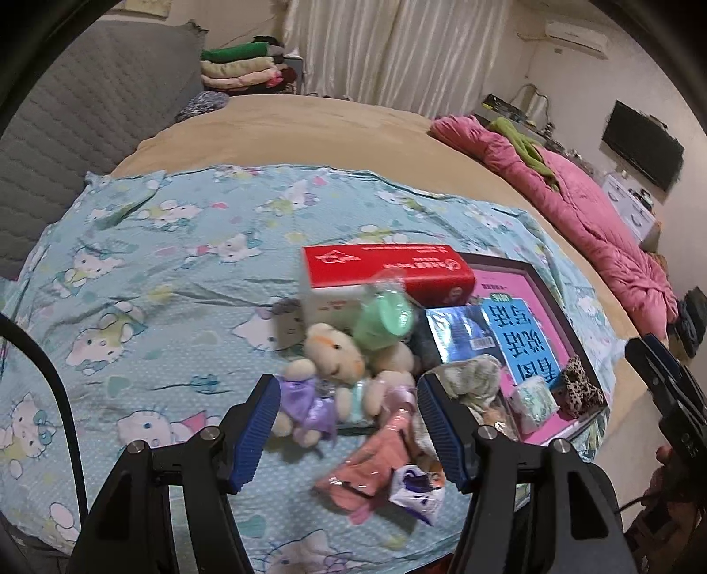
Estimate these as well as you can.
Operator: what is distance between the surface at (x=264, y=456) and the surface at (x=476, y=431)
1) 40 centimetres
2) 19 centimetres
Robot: 2
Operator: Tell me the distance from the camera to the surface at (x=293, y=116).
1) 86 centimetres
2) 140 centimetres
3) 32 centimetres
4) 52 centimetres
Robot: 1
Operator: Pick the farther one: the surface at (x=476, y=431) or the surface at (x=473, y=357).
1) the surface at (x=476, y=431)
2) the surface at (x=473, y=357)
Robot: 2
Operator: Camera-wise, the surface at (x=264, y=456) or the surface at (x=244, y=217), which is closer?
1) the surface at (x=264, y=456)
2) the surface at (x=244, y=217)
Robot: 1
